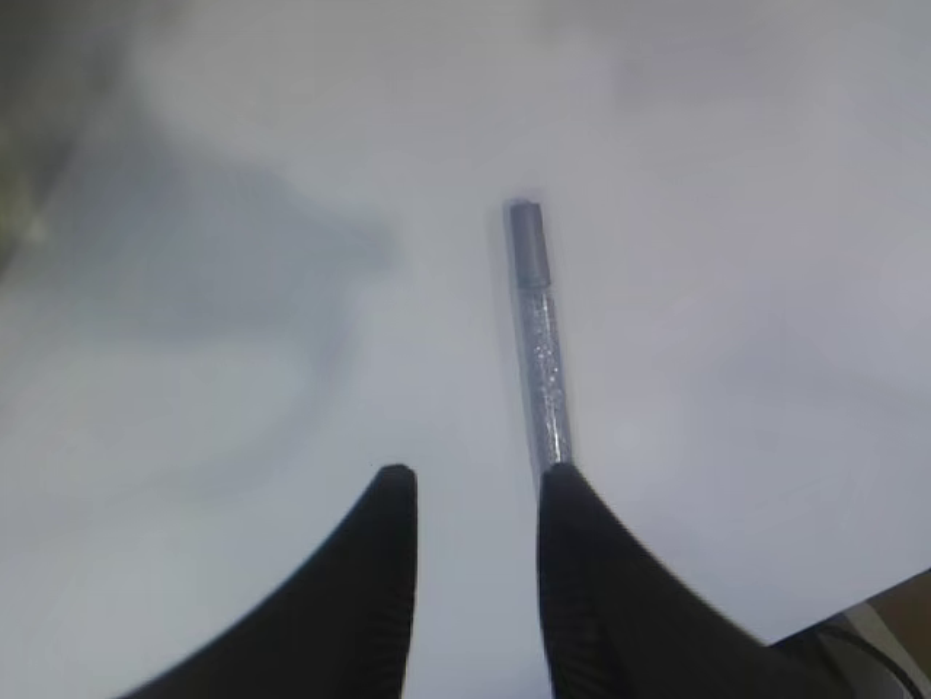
**Question:** Is the grey cap inside 270 mm of the manipulator's finger tips?
Options: Yes | No
**Answer:** Yes

